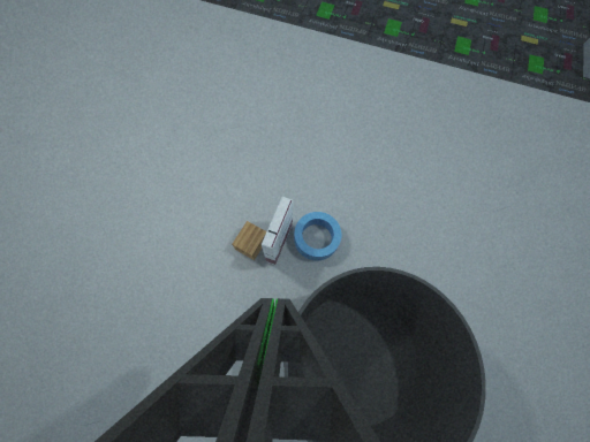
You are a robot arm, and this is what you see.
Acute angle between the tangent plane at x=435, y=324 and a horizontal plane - 87 degrees
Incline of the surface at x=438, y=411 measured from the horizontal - 86 degrees
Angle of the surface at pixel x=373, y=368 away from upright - 90 degrees
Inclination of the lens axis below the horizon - 70 degrees
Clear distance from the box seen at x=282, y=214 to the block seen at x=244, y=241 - 8 mm
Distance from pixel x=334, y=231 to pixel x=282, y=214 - 71 mm
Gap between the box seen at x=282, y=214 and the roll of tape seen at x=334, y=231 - 6 mm
